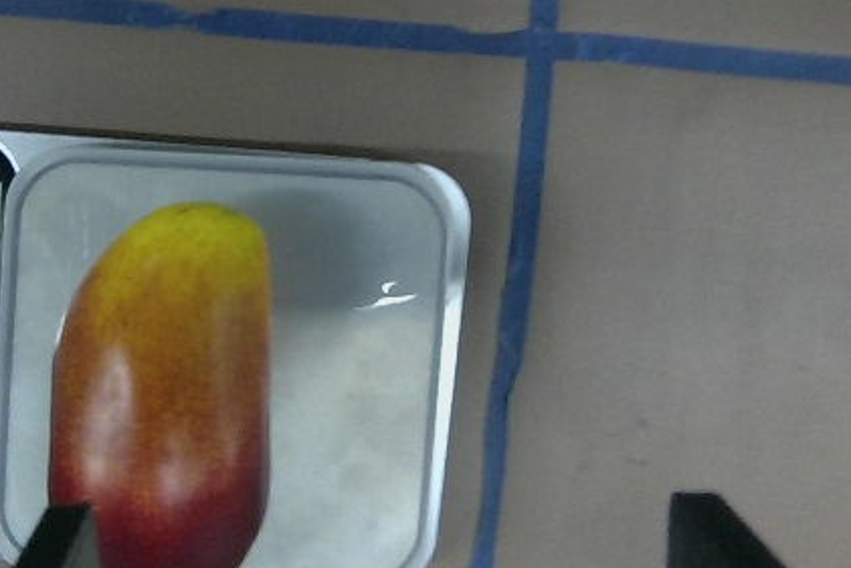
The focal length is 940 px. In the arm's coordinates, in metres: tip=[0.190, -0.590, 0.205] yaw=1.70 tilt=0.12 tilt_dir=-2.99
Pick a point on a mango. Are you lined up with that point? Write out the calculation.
Mango: at (160, 397)
Spot straight below the gripper: (345, 357)
Gap right in the image ≈ -0.051 m
Gap up in the image ≈ 0.003 m
Image right, in the arm's axes = (cos(yaw), sin(yaw)) = (cos(1.70), sin(1.70)) = (-0.129, 0.992)
Image up, in the arm's axes = (-sin(yaw), cos(yaw)) = (-0.992, -0.129)
Move = gap right · image right + gap up · image up = -0.051 · (-0.129, 0.992) + 0.003 · (-0.992, -0.129) = (0.004, -0.051) m
Goal = tip + move = (0.190, -0.590) + (0.004, -0.051) = (0.194, -0.641) m
Distance to move = √(0.004² + (-0.051)²) = 0.051 m
Lined up (within 0.02 m)? 0.051 ≥ 0.02, so no
